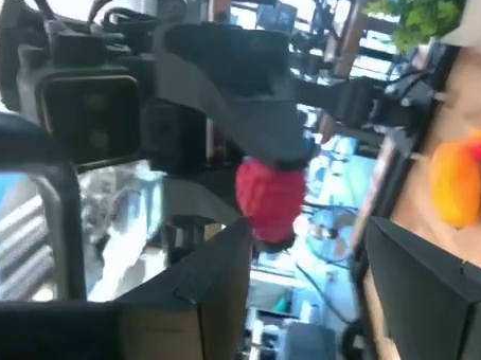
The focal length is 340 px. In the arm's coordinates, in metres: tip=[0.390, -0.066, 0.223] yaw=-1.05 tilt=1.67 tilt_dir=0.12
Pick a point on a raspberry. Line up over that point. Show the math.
Raspberry: at (269, 195)
Where the gripper would land: (315, 232)
Error right in the image ≈ 0.008 m, after correcting for the viewing angle (in raw pixels, the point is left of the landing spot)
Error up in the image ≈ -0.009 m, after correcting for the viewing angle (in raw pixels, the point is above the landing spot)
Image right, in the arm's axes = (cos(yaw), sin(yaw)) = (cos(-1.05), sin(-1.05)) = (0.498, -0.867)
Image up, in the arm's axes = (-sin(yaw), cos(yaw)) = (0.867, 0.498)
Move = error right × image right + error up × image up = 0.008 × (0.498, -0.867) + (-0.009) × (0.867, 0.498) = (-0.004, -0.011) m
Target = tip + move = (0.390, -0.066) + (-0.004, -0.011) = (0.386, -0.077) m
Length of the move = √((-0.004)² + (-0.011)²) = 0.012 m
Lined up to begin with (within 0.02 m)? 0.012 < 0.02, so yes
